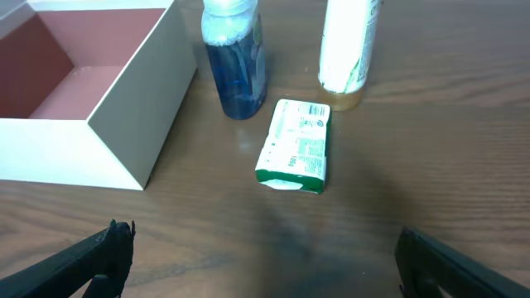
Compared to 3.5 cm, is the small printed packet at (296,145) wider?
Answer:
yes
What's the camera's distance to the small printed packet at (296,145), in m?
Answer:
Roughly 0.229 m from the viewpoint.
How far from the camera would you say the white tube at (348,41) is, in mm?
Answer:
I'd estimate 228 mm.
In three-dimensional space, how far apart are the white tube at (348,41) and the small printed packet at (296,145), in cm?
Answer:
Close to 9.9 cm.
